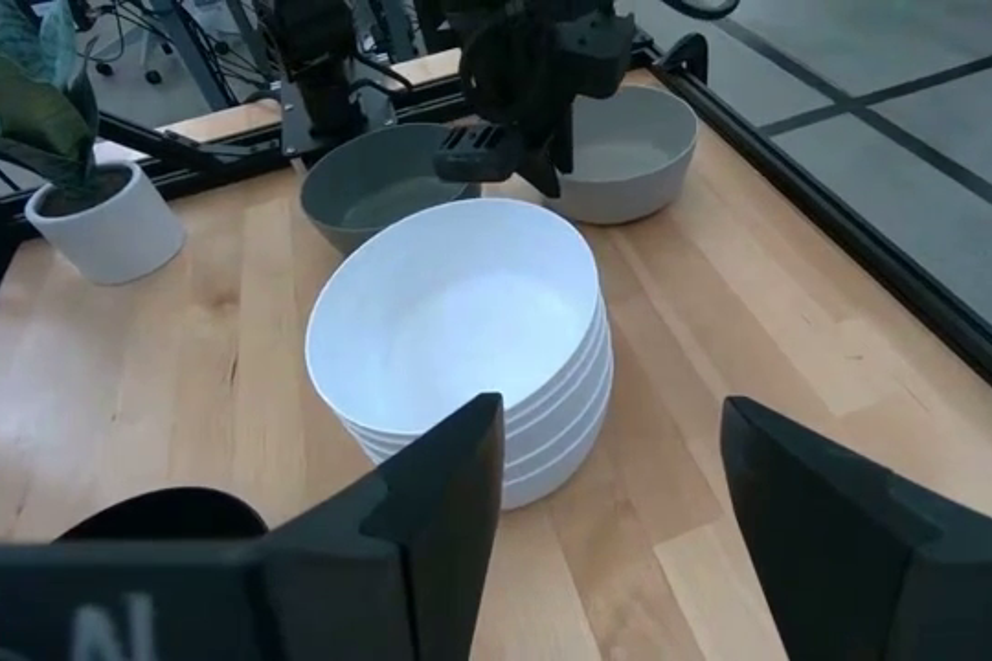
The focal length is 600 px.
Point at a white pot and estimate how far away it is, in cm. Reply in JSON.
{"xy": [120, 239], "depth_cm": 53.5}
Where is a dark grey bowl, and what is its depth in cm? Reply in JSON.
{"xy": [370, 184], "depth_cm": 57.4}
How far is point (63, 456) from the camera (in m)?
0.431
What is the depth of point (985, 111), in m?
2.013
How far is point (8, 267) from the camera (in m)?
0.616
